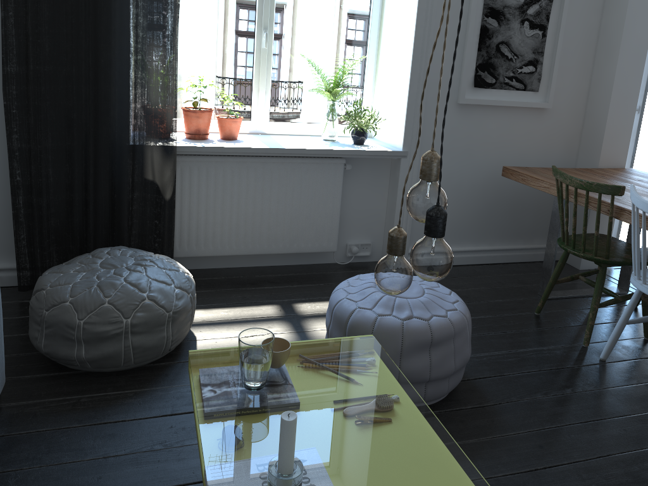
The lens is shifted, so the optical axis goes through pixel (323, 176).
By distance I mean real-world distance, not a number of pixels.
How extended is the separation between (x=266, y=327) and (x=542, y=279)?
1696 mm

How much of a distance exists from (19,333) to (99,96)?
1145 millimetres

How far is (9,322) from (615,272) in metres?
3.66

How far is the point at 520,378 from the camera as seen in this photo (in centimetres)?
241

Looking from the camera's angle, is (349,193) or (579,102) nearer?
(349,193)

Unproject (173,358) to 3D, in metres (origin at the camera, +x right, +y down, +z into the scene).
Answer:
(-0.64, 0.77, 2.36)

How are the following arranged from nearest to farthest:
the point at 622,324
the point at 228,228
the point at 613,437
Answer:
1. the point at 613,437
2. the point at 622,324
3. the point at 228,228

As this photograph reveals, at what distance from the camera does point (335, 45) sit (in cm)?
366

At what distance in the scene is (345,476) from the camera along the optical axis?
950cm

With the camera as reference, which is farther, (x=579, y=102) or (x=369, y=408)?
(x=369, y=408)

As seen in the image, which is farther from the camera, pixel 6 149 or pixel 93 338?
pixel 6 149

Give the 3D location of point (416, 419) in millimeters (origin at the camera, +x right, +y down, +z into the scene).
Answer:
(1507, 3972, 9121)

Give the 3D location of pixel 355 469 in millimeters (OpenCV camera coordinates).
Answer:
(532, 4974, 9471)

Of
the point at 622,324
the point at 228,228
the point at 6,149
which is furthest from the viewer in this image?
the point at 228,228

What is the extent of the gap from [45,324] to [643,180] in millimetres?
3278

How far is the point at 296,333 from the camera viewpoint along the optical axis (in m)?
2.65

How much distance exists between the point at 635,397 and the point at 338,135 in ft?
7.38

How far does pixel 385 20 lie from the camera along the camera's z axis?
144 inches

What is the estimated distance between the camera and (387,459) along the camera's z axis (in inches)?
365

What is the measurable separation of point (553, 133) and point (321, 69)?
5.30 feet

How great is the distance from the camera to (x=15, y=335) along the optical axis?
2.44 m

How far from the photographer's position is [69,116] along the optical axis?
2.70 m

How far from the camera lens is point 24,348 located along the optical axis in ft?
7.71
